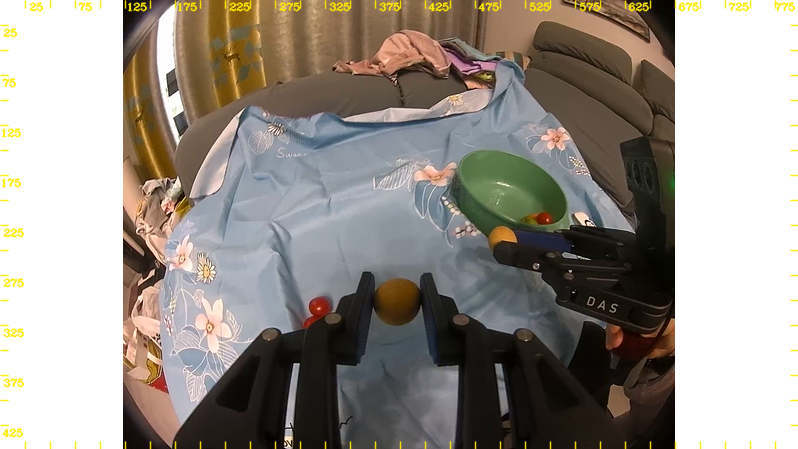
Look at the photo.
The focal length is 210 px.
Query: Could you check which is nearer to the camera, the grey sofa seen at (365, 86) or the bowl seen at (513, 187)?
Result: The bowl is nearer the lens.
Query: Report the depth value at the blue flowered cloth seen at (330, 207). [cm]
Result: It's 34.8 cm away.
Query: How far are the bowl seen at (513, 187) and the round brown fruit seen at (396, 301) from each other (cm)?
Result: 39.9 cm
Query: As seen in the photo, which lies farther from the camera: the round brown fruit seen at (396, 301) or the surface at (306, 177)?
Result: It's the surface at (306, 177).
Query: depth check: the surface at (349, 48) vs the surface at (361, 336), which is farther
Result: The surface at (349, 48) is further.
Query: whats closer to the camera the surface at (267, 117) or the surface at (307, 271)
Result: the surface at (307, 271)
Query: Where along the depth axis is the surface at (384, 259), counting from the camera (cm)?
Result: It's 30.1 cm away.
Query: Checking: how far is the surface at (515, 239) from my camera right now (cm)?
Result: 15.6 cm, roughly.
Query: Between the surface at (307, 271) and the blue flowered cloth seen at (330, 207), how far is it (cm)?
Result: That's roughly 11.9 cm.
